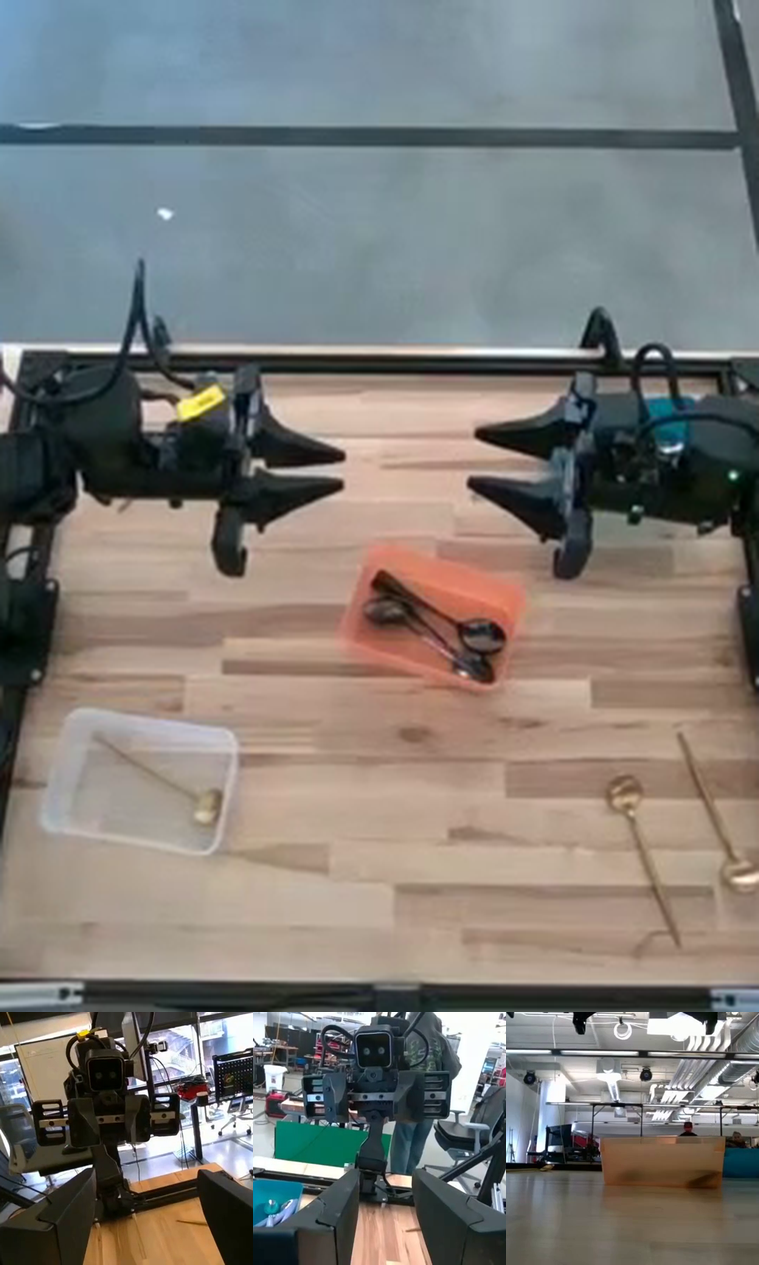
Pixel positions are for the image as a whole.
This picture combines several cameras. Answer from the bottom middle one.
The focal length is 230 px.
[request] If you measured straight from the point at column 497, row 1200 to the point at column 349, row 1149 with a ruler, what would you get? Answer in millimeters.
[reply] 1144 mm.
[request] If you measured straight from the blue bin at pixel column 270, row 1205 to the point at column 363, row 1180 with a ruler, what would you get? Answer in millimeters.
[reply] 255 mm.
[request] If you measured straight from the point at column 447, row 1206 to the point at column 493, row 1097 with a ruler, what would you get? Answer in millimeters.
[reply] 2588 mm.
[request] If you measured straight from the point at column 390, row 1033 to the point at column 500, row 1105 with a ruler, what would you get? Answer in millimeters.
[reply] 2191 mm.
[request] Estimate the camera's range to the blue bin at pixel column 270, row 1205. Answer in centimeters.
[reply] 56.5 cm.
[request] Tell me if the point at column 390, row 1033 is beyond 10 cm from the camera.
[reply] Yes.
